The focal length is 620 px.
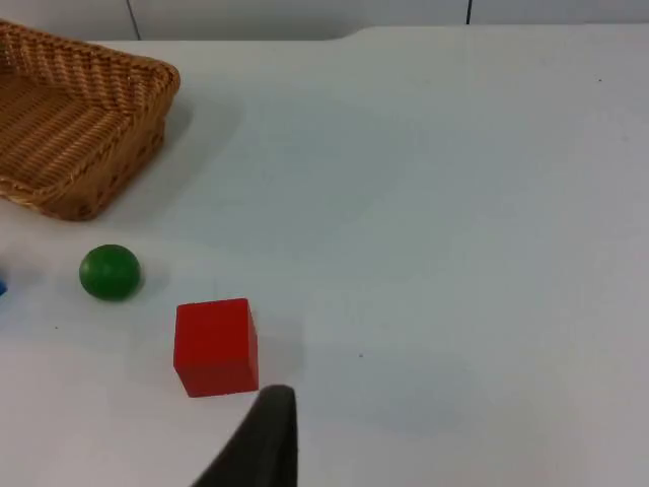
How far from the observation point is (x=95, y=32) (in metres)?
0.778

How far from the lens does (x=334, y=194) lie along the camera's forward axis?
0.563m

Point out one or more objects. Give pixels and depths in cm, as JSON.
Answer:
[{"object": "red cube", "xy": [215, 347], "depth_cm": 40.5}, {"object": "white table", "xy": [456, 202], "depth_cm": 54.9}, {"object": "green ball", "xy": [110, 271], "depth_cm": 47.0}]

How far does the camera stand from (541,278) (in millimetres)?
491

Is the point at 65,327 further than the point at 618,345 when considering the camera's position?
Yes

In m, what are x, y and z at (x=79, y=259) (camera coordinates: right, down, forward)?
(-0.206, -0.002, 0.527)

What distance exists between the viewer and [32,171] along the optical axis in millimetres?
577

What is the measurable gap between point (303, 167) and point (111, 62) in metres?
0.214

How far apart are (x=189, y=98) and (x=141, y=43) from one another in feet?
0.445

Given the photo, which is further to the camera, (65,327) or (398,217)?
(398,217)

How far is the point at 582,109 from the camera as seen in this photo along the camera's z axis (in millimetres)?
623

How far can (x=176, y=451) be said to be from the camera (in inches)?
16.32

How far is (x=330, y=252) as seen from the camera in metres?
0.518

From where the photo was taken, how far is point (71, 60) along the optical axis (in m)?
0.625

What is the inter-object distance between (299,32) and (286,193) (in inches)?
11.71

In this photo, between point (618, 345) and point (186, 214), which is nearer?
point (618, 345)

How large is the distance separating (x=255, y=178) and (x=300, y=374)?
0.215 metres

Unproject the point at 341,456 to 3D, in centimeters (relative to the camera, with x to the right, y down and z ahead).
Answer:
(1.2, 12.8, 40.7)
